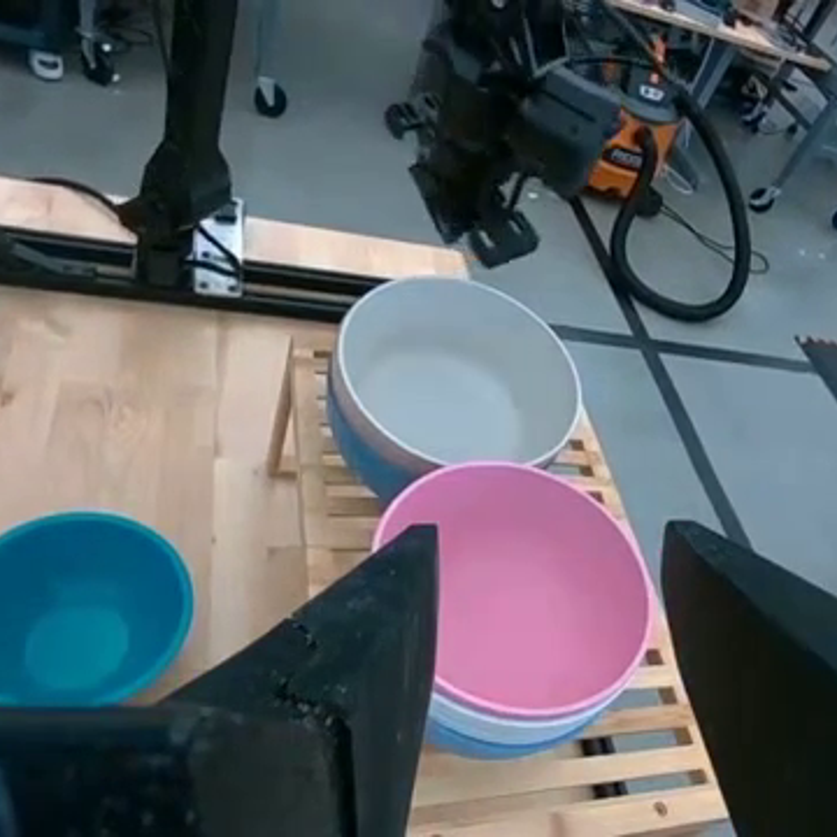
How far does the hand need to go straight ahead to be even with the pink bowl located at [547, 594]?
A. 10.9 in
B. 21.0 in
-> A
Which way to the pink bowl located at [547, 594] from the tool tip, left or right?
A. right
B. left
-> A
